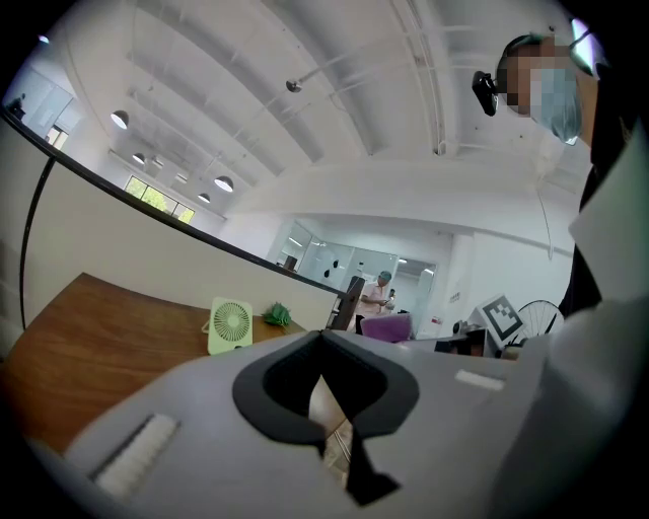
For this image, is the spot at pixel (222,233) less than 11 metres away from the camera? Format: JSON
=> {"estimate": true}
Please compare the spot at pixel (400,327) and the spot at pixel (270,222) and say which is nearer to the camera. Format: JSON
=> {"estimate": "spot at pixel (400,327)"}
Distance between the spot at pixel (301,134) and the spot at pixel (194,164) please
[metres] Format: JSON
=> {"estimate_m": 3.65}
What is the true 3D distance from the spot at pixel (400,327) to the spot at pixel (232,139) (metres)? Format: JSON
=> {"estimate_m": 4.85}
